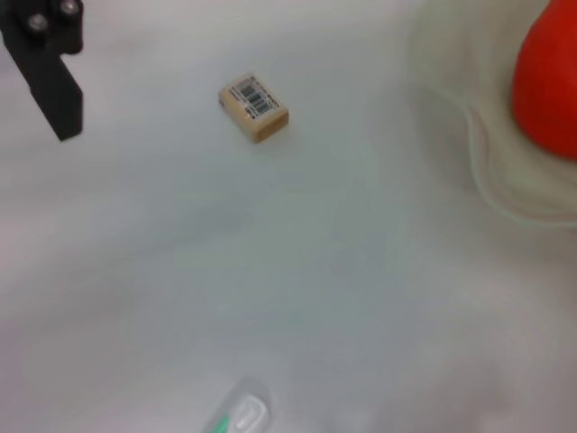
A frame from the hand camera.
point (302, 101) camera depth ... 29 centimetres
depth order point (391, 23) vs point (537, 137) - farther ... point (391, 23)
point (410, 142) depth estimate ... 28 centimetres
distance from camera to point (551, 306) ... 25 centimetres
